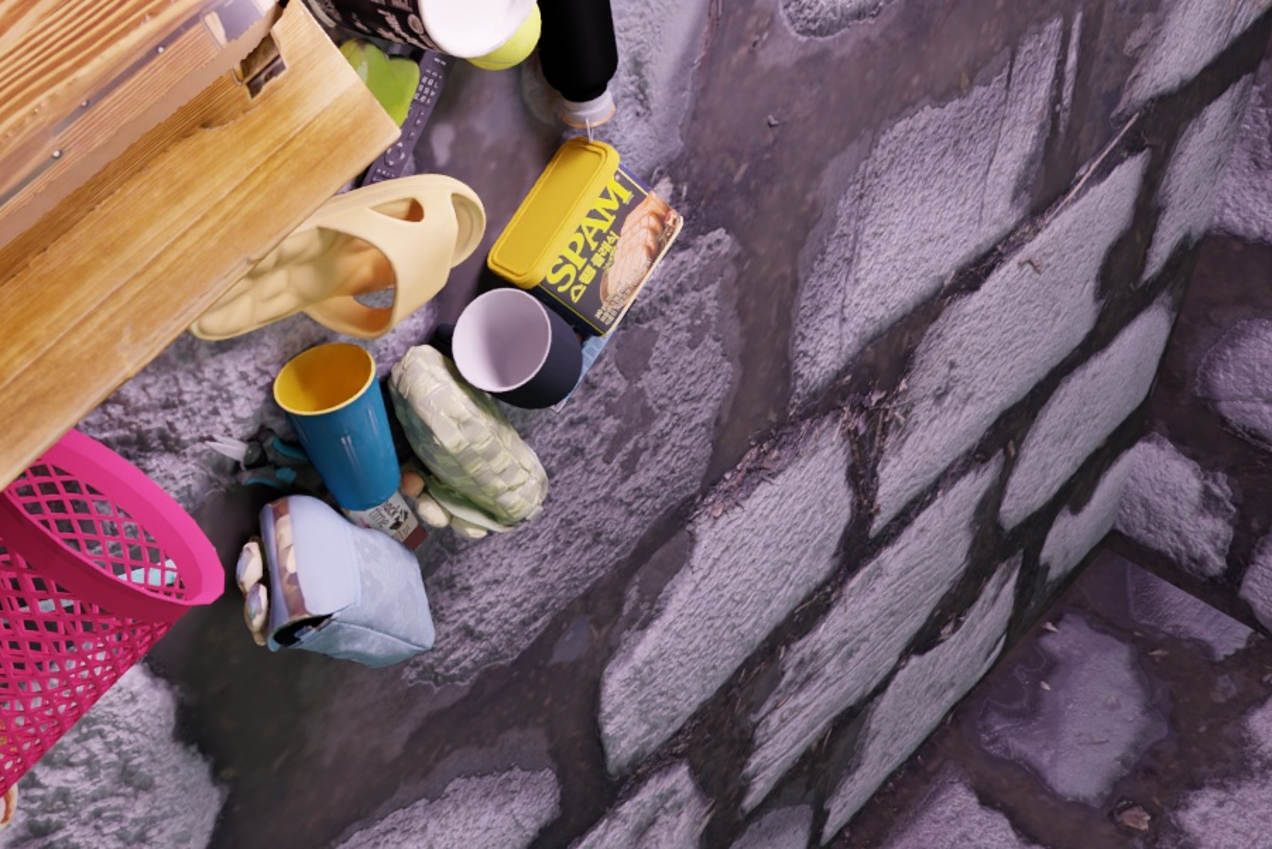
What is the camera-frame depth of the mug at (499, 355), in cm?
106.5
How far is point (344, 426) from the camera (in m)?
0.964
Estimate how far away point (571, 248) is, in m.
1.051
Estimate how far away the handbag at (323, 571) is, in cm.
105.9
